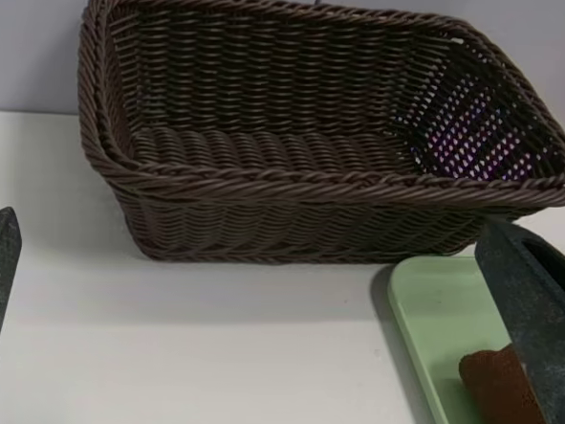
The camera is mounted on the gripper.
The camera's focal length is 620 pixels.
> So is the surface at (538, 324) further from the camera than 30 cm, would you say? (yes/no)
no
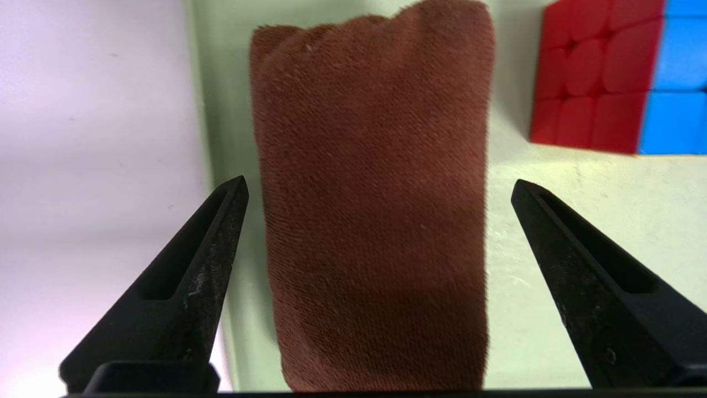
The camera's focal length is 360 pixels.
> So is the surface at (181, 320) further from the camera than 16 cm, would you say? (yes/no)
no
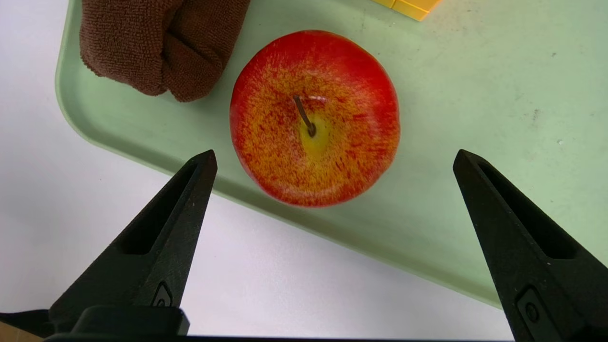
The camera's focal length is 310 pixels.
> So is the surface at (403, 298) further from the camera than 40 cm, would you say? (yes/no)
no
